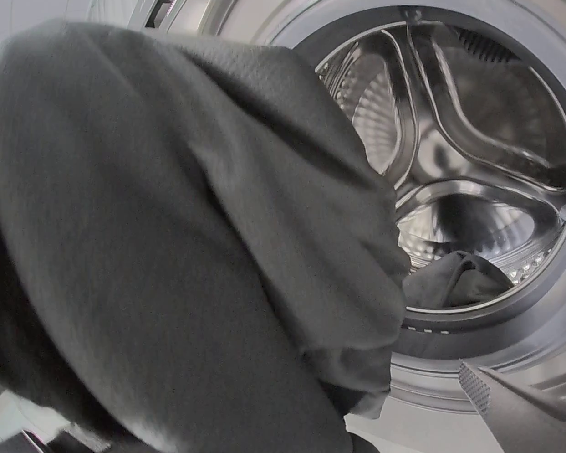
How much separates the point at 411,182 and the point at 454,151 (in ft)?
0.315

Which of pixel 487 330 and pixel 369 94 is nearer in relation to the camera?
pixel 487 330

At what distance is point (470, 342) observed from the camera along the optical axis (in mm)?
168

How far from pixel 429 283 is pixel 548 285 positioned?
0.179 m

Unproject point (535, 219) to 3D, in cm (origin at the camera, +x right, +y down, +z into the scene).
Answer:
(42.8, -2.2, 26.2)

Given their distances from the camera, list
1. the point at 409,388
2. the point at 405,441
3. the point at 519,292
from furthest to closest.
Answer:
the point at 405,441 → the point at 409,388 → the point at 519,292

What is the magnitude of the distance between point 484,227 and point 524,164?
0.142 meters

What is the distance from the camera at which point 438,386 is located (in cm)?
18.7

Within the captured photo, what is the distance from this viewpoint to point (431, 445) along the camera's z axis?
0.237 metres

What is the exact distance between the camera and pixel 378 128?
396mm

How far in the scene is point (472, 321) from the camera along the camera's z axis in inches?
7.23

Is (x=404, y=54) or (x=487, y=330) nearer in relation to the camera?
(x=487, y=330)

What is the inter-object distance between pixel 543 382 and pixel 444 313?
13.4 centimetres

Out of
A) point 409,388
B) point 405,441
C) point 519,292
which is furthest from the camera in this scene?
point 405,441

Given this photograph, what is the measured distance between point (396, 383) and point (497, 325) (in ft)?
0.465

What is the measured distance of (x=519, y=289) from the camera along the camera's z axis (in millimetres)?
149

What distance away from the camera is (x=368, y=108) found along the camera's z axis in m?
0.401

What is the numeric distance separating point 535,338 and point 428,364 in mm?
112

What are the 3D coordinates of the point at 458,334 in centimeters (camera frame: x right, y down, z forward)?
(18.2, 11.5, 19.0)

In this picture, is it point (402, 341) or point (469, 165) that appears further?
point (469, 165)

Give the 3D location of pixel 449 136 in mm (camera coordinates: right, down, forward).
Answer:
(252, -149, 301)

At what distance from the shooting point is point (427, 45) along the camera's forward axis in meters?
0.280

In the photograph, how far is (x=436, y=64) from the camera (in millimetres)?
281
